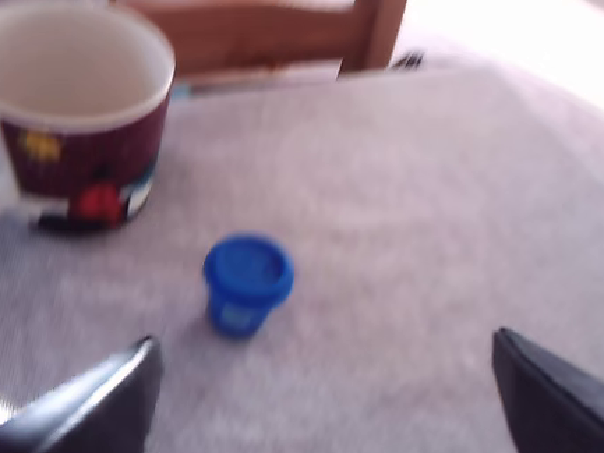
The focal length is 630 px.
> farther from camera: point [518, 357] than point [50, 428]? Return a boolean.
True
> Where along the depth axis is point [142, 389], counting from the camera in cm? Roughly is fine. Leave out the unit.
12
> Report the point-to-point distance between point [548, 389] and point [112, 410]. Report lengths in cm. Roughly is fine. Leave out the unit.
7
